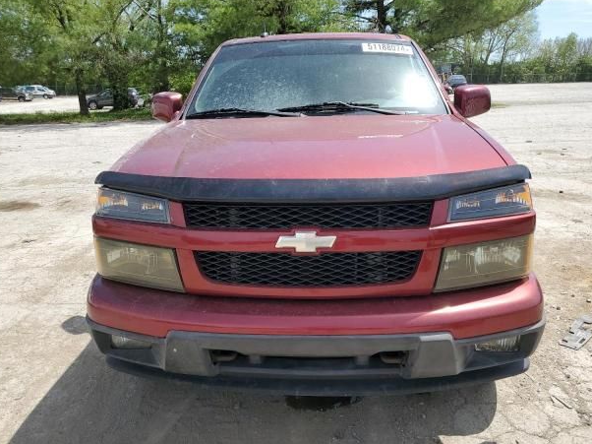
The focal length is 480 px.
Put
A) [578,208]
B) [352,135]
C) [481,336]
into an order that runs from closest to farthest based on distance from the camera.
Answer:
1. [481,336]
2. [352,135]
3. [578,208]

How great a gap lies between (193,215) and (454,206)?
3.50 ft

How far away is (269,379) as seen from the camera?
2006mm

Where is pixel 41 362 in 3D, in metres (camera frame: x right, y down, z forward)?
(-1.58, 0.87, 3.01)

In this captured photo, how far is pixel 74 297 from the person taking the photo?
386 cm

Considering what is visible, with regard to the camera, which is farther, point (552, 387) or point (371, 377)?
point (552, 387)

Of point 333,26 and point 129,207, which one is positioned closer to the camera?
point 129,207

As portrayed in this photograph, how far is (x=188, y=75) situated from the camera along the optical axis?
23.7 metres

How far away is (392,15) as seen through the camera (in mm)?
24974

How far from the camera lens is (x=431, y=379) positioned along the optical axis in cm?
201

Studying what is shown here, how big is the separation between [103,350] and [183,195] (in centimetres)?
83

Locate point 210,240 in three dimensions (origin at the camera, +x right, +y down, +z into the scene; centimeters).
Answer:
(-35, 8, 197)

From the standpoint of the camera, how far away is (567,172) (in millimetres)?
7749

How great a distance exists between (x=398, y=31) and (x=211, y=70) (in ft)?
74.0

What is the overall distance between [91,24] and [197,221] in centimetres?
2520

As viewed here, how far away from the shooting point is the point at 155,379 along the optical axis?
2.14 metres

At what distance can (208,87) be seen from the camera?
3437 mm

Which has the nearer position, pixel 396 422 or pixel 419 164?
pixel 419 164

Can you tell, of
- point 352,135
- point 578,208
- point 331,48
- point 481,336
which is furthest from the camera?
point 578,208

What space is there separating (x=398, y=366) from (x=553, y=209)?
4.75m

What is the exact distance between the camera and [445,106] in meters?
2.99

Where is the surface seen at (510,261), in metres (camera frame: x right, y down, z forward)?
(0.90, 0.17, 2.02)

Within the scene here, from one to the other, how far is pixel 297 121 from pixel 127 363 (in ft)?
5.01
